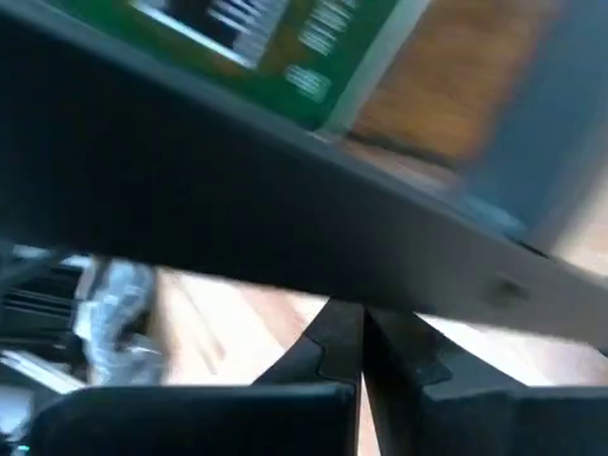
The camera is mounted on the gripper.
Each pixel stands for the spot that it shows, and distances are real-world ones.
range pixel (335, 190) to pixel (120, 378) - 0.495 metres.
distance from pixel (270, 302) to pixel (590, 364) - 0.209 metres.
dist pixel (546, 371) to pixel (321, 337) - 0.125 metres.
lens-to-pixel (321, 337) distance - 0.073 metres.
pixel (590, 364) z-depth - 0.141 metres.
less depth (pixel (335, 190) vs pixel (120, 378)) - Pixel (335, 190).
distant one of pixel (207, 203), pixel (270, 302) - Pixel (270, 302).
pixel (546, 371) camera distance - 0.152 metres.
